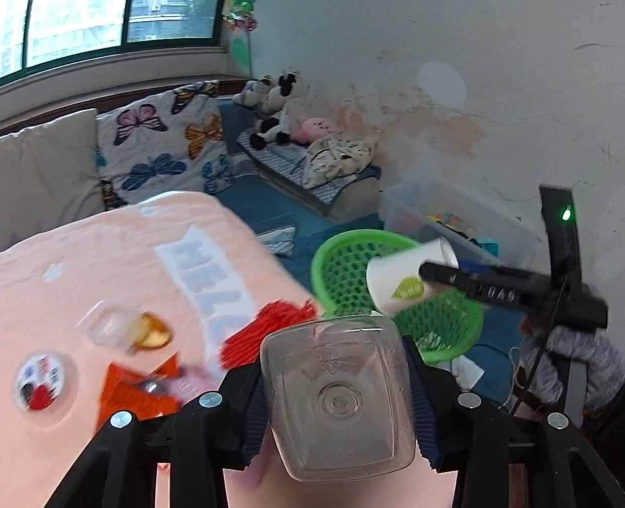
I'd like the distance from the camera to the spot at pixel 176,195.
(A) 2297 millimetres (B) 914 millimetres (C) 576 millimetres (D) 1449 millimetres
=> C
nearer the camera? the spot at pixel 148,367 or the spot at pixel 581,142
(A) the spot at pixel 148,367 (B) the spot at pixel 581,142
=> A
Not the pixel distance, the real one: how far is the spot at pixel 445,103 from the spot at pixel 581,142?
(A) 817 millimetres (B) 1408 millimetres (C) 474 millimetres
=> C
